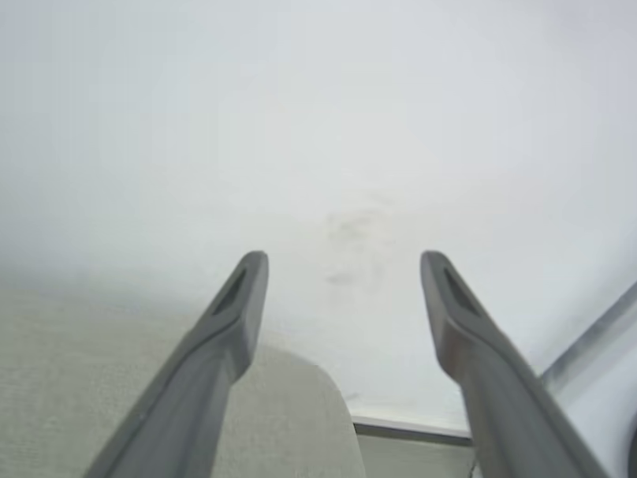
Can you tell how far pixel (47, 344) is from the camera, in centimeters? Approximately 33.8 cm.
What's the distance to pixel (504, 222) from the camera position, in centimeters? Approximately 55.5 cm.
Pixel (199, 140) and pixel (361, 348): which of them is farther from the lens? Pixel (361, 348).
